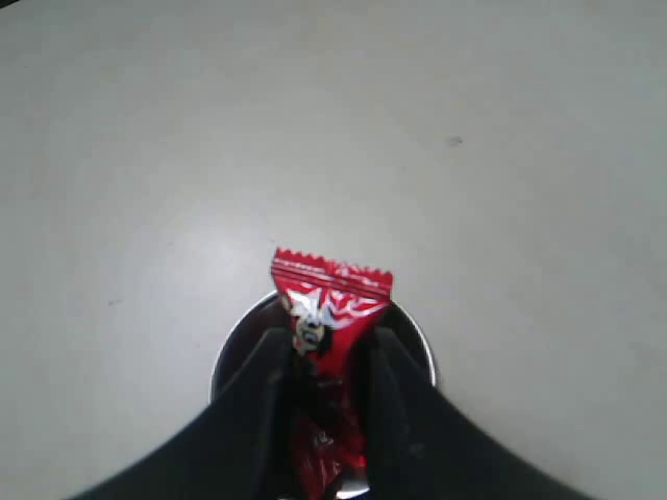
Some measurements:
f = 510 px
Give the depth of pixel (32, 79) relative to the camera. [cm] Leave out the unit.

39.4

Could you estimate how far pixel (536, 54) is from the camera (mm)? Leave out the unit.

307

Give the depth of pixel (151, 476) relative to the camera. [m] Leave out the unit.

0.063

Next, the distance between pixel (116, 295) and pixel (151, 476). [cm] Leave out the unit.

21.9

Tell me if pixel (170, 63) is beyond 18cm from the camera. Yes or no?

Yes.

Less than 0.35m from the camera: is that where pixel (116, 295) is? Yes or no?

Yes.

